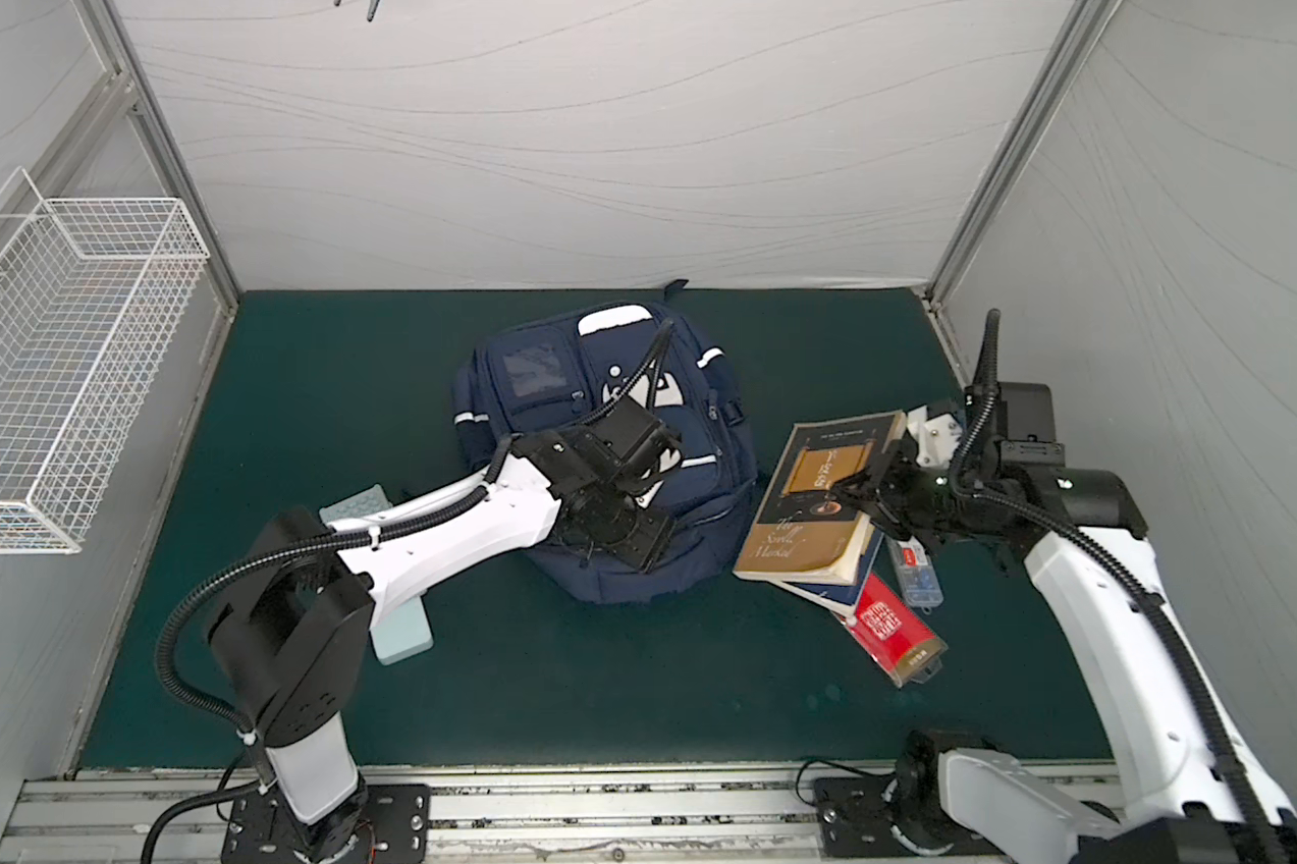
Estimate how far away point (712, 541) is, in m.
0.905
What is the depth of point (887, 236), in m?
1.191
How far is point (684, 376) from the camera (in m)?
1.073
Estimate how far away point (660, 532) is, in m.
0.739
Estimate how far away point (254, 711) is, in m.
0.459
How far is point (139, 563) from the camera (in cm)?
98.9
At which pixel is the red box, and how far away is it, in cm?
(903, 644), 86.1 cm
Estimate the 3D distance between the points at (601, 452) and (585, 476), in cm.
6.5
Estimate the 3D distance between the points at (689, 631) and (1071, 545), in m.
0.472
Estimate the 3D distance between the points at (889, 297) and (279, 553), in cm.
113.3
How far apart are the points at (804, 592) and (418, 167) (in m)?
0.774
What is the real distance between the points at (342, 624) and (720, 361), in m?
0.764
